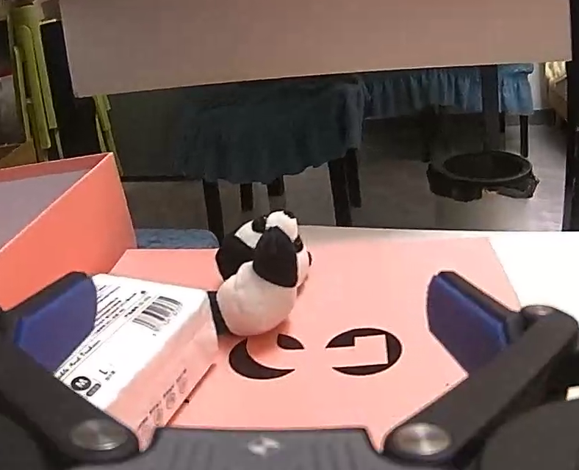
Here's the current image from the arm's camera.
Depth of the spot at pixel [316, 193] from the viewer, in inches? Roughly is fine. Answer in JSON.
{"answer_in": 72}

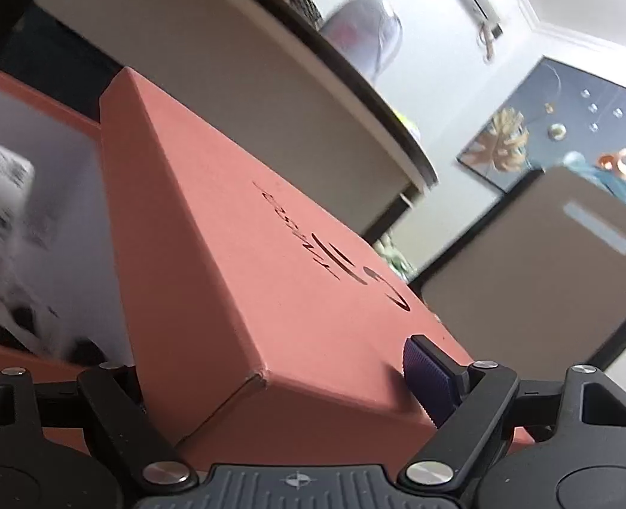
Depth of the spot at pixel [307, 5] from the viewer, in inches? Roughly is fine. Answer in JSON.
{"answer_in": 24}

